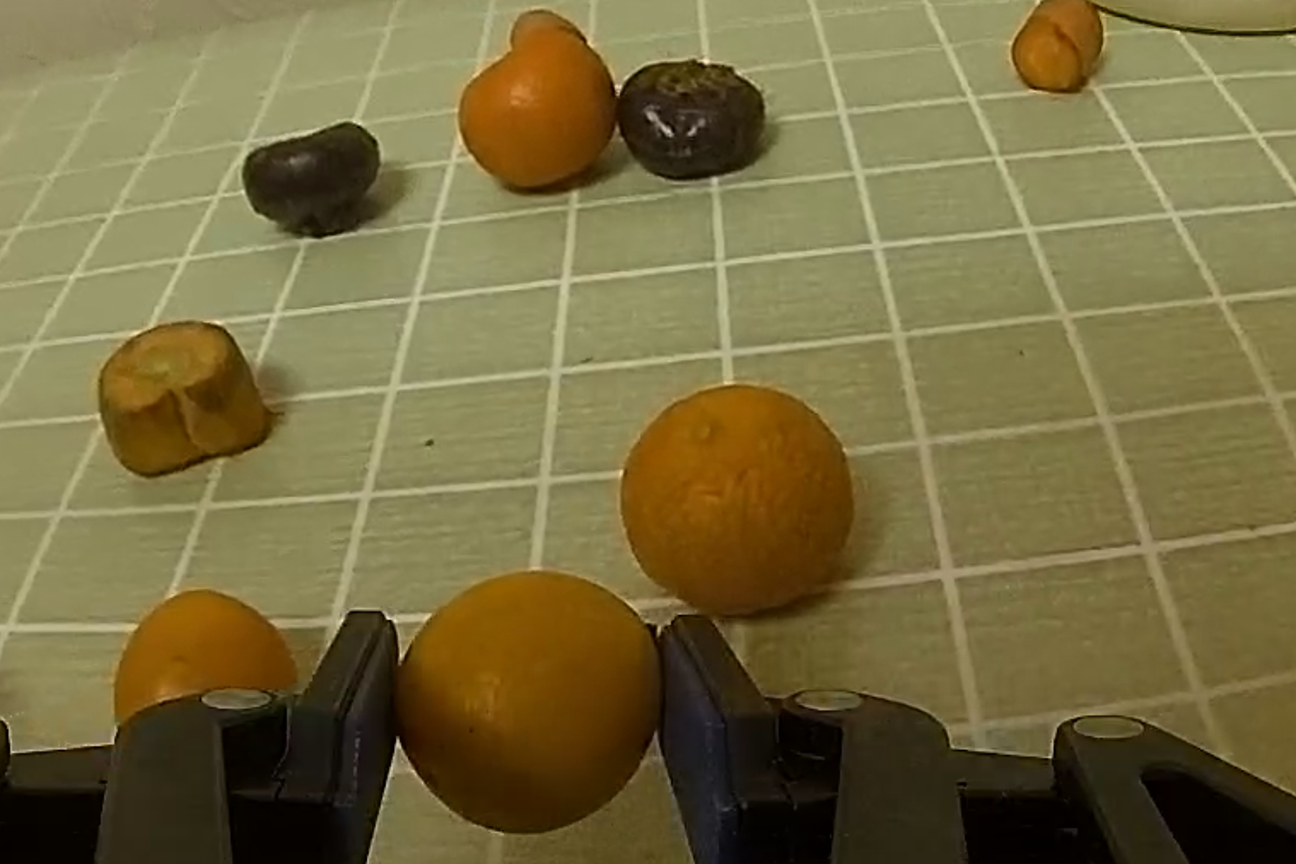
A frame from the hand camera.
- Would a line sliding down from the top of the photo reach the orange fruit at column 735, row 496 before the small orange at column 204, row 641?
- Yes.
- If a robot correctly reported which side of the orange fruit at column 735, row 496 the small orange at column 204, row 641 is on, what did it report, left or right?
- Left.
